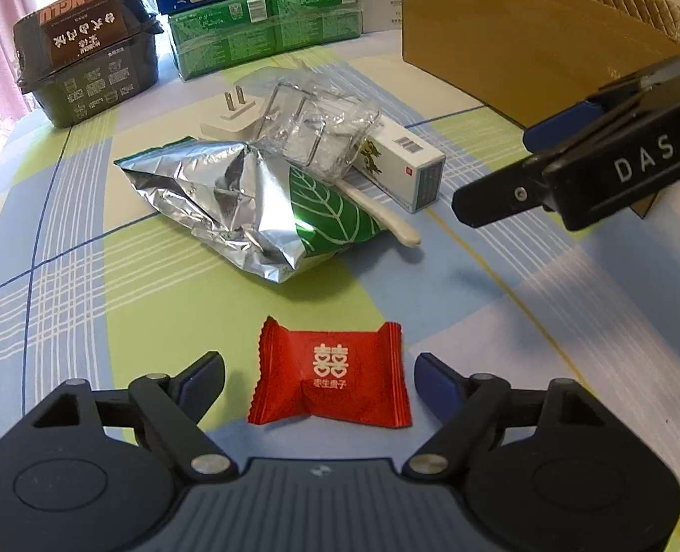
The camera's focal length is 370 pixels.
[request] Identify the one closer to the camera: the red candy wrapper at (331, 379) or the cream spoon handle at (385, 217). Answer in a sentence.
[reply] Out of the red candy wrapper at (331, 379) and the cream spoon handle at (385, 217), closest to the camera is the red candy wrapper.
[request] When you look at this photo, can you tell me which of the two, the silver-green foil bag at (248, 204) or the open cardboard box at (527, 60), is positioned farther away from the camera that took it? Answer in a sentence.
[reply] Between the silver-green foil bag at (248, 204) and the open cardboard box at (527, 60), the object deeper in the scene is the open cardboard box.
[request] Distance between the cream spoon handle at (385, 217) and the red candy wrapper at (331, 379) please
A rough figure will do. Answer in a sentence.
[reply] The segment joining the cream spoon handle at (385, 217) and the red candy wrapper at (331, 379) has a length of 10 cm.
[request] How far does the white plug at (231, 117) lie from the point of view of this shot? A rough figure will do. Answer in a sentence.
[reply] From the look of it, the white plug at (231, 117) is 26 cm from the camera.
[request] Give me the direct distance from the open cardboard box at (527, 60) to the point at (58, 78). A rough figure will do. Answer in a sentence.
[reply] The actual distance between the open cardboard box at (527, 60) and the point at (58, 78) is close to 48 cm.
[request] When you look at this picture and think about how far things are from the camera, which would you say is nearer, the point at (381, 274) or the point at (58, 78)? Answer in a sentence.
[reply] When the point at (381, 274) and the point at (58, 78) are compared by distance to the camera, the closer is the point at (381, 274).
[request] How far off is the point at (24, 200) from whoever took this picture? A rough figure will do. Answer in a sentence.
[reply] The depth of the point at (24, 200) is 27 cm.
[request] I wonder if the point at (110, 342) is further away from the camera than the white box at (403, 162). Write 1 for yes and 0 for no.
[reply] 0
